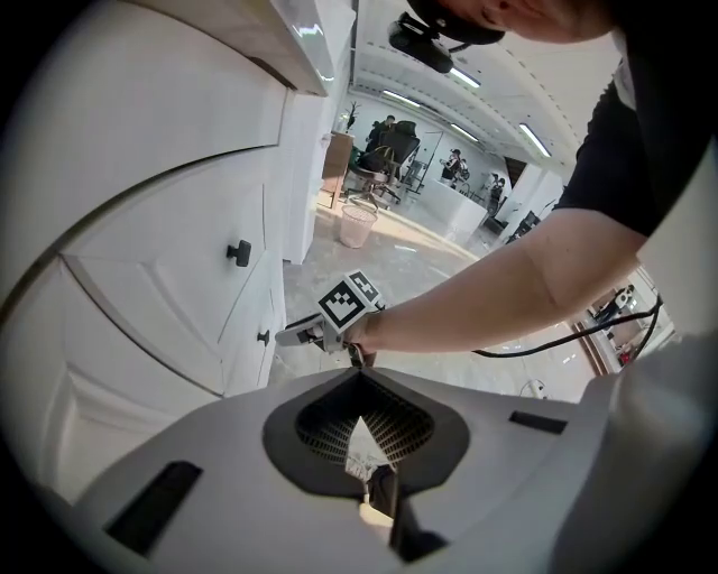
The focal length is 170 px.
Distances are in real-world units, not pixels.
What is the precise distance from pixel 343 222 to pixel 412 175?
13.246ft

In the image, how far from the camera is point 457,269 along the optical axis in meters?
1.644

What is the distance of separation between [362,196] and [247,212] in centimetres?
227.5

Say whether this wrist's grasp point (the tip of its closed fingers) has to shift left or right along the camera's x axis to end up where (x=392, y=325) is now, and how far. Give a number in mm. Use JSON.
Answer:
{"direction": "right", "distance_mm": 39}

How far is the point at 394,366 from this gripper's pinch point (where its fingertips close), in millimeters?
712

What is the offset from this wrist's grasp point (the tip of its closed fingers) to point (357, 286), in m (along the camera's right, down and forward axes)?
(-0.010, -0.053, 0.134)

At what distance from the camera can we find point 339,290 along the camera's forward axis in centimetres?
24.3

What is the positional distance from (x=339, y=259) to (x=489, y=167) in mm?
6450

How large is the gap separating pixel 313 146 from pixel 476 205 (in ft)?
11.101

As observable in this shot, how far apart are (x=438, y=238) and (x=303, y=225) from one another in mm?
1915

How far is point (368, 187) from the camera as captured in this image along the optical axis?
6.772ft

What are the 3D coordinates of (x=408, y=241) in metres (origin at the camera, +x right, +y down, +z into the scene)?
(0.536, -0.474, 1.733)

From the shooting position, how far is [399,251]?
1.509 meters

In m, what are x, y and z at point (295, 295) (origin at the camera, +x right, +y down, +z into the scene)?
(-0.324, 0.048, 0.847)

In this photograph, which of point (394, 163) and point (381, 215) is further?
point (381, 215)

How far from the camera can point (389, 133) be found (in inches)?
70.67

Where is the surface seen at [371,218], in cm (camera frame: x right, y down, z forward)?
(10.5, -53.0, 126.6)

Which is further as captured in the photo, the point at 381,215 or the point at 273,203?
the point at 381,215

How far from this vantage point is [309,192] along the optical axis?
2.341 ft

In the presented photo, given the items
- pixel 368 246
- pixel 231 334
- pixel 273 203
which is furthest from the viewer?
pixel 368 246

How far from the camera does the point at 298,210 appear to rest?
0.765 meters

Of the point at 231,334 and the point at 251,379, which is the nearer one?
the point at 231,334

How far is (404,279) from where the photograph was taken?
4.023 ft

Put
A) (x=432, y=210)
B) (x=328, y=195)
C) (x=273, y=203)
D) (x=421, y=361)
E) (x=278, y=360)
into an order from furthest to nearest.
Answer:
(x=432, y=210) → (x=328, y=195) → (x=421, y=361) → (x=278, y=360) → (x=273, y=203)

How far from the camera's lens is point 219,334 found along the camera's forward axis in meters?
0.162

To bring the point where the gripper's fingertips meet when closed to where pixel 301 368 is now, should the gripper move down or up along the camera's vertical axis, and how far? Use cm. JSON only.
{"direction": "down", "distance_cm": 26.7}

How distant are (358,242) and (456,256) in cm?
135.3
